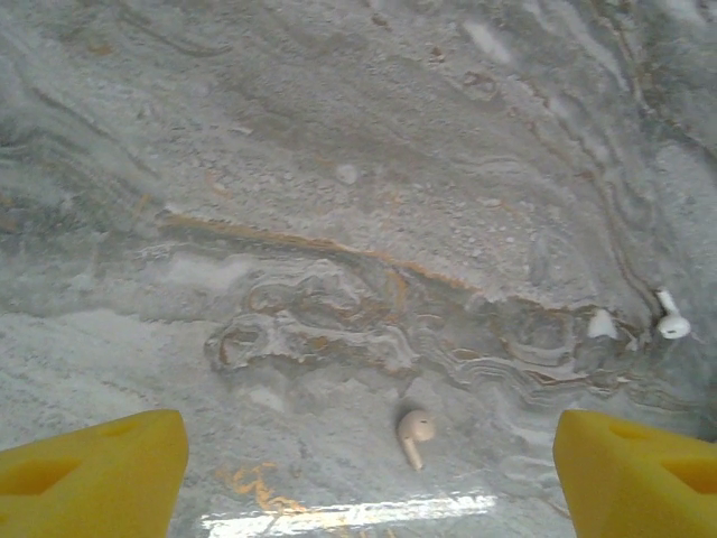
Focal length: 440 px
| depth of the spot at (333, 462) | 9 inches |
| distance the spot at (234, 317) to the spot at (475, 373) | 5 inches |
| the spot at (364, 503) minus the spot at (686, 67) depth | -3 inches |
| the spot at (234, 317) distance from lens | 8 inches |
